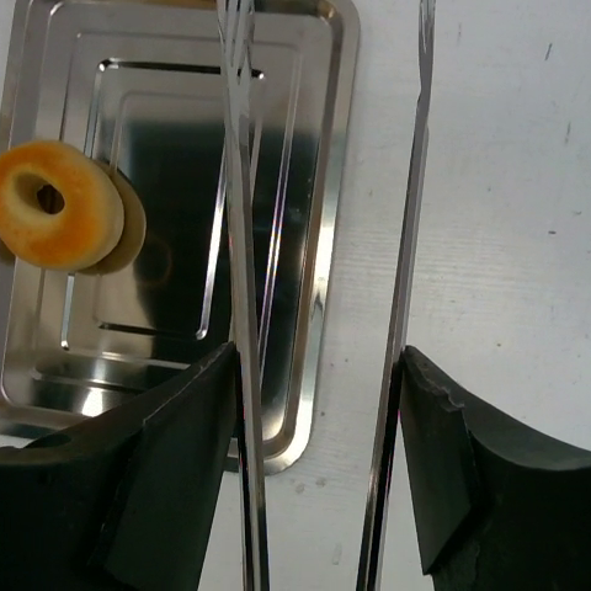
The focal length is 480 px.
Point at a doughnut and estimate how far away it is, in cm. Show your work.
Location: (56, 209)
Edge pixels: (14, 148), (92, 264)
Apparent size = √((92 - 14)² + (264 - 148)²) = 140 px
Physical size ≈ 9.4 cm
Distance = focal length × physical size / apparent size = 480 × 9.4 / 140 = 32.2 cm
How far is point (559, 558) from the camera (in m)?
0.05
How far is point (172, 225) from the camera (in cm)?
35.4
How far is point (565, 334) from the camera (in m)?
0.33
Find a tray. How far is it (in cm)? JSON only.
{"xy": [115, 79], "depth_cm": 36.0}
